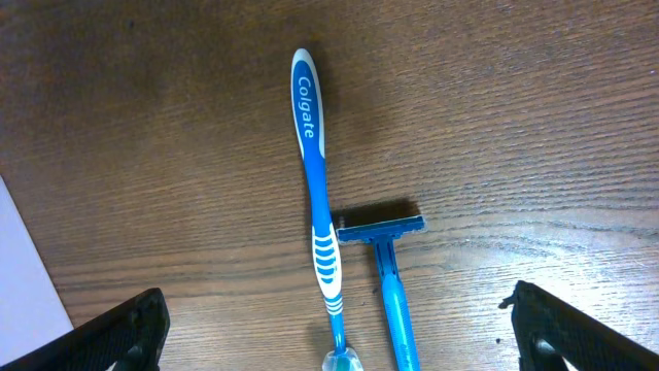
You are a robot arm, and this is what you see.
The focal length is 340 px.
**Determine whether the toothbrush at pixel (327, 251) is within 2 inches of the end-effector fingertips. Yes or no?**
no

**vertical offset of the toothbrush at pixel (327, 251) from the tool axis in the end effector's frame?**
down 1.0 inches

